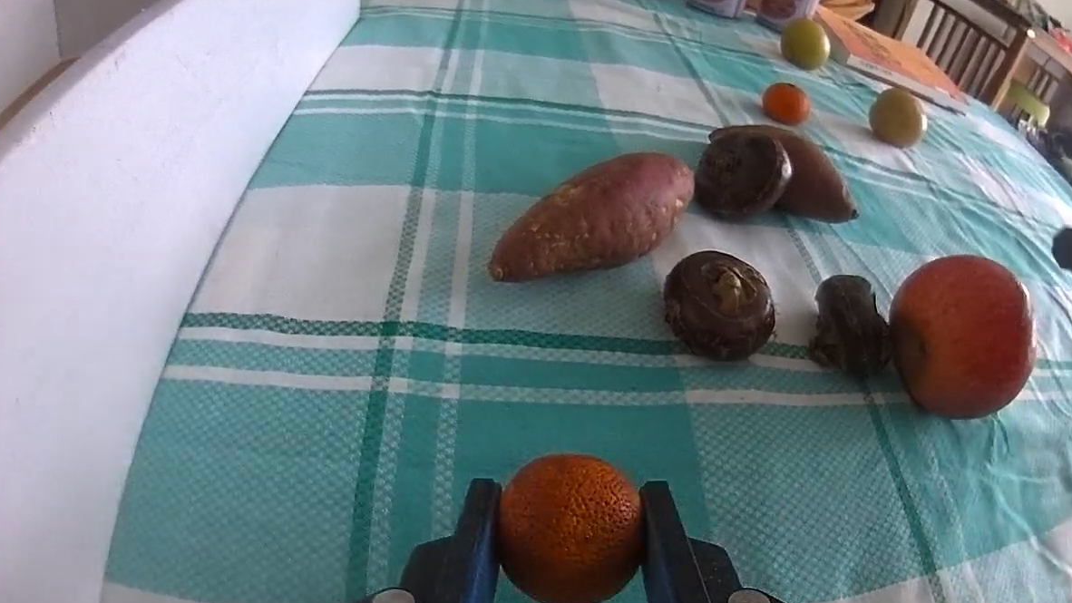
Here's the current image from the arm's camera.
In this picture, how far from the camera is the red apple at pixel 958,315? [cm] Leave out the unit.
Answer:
17.0
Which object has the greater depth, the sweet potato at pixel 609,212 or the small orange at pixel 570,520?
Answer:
sweet potato
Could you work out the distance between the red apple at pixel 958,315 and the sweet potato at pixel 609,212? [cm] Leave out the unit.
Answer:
13.6
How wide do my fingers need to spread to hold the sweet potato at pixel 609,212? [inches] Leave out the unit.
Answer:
1.4
